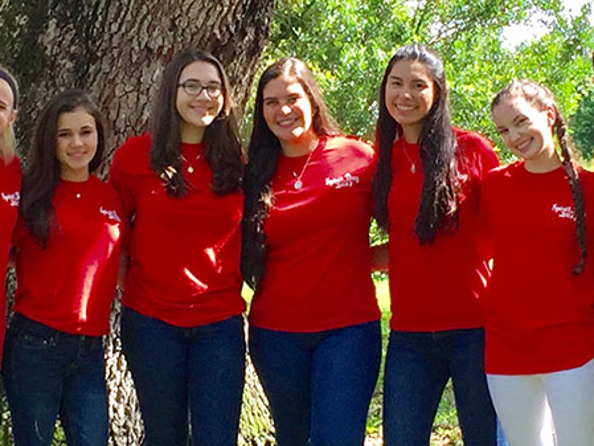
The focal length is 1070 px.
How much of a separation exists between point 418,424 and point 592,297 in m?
0.83

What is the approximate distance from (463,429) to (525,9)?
13525 millimetres

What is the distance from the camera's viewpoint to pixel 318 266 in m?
4.26

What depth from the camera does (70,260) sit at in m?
4.12

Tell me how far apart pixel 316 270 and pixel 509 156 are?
11.1 meters

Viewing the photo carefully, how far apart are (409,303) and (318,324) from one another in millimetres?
368

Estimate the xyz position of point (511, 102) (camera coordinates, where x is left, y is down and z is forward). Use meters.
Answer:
(-0.80, -0.45, 4.06)

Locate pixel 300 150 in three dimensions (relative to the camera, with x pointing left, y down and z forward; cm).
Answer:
(-2, -30, 446)

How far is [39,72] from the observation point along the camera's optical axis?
5.26m

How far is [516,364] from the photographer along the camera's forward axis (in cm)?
396

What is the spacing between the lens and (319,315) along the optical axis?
4.24 m

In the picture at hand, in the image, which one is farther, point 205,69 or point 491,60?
point 491,60

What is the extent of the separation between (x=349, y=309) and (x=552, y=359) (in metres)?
0.80

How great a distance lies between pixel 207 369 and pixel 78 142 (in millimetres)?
1041

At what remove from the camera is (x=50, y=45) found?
17.2ft

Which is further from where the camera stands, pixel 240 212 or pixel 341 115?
pixel 341 115

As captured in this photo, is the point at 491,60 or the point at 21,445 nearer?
the point at 21,445

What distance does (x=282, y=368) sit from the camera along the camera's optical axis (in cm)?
430

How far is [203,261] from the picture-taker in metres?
4.24

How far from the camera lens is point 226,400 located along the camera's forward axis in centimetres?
426

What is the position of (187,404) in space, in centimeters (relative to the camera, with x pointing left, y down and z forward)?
(45, 74, 433)
